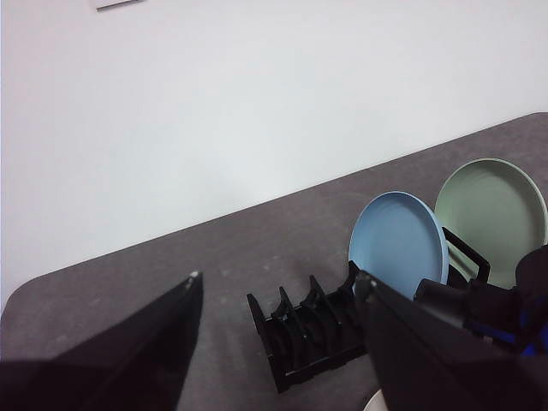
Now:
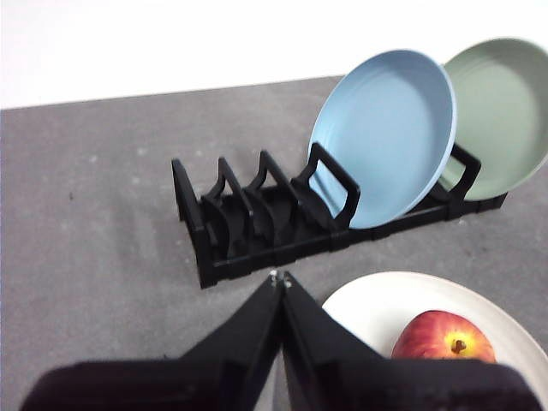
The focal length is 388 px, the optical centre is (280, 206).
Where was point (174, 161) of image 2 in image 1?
[248, 294]
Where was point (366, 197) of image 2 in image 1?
hidden
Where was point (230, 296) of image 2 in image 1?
[300, 398]
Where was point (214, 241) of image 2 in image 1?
[284, 352]
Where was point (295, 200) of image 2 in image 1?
[337, 321]
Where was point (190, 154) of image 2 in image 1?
[260, 270]
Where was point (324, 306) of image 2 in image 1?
[366, 406]
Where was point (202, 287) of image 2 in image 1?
[279, 392]
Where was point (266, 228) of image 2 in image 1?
[321, 337]
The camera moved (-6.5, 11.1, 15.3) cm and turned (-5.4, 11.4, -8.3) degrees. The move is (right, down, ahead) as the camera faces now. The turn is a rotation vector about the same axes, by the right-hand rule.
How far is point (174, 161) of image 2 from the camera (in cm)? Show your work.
In image 1: (248, 294)
Lens distortion: small
With the camera's turn undone = (248, 294) rotated by (5.4, -11.4, 8.3) degrees = (159, 248)
Disparity in y = 248 - 161 = 87 px
Pixels from centre = 248 - 206 = 42 px
Depth = (focal length · move down - pixels from centre · move ahead) / disparity = (388 · 11.1 - 42 · 15.3) / 87 = (4306.8 - 642.6) / 87 = 3664.2 / 87 = 42.1 cm
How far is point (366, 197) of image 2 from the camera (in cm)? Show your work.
In image 1: hidden, so can't triangulate
Depth by eye ≈ 44.7 cm
